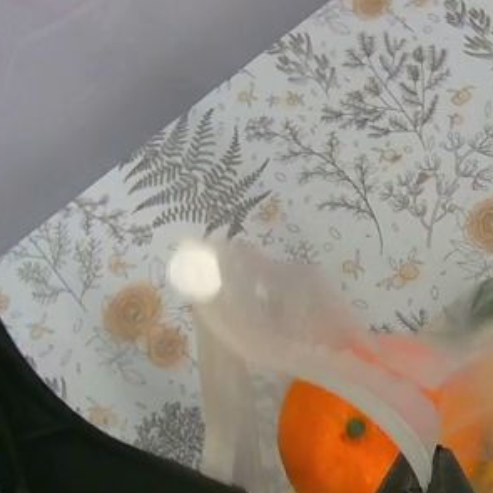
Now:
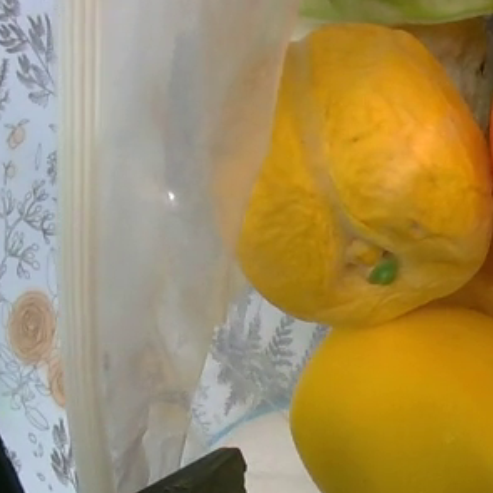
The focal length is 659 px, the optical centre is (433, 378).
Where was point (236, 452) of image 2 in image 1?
on the gripper
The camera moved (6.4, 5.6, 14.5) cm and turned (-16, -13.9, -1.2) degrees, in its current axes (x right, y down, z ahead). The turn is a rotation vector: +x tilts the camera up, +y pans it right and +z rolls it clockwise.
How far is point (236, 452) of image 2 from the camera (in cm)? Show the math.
In image 1: it moves with the camera, so can't triangulate
Depth by eye ~ 14.3 cm
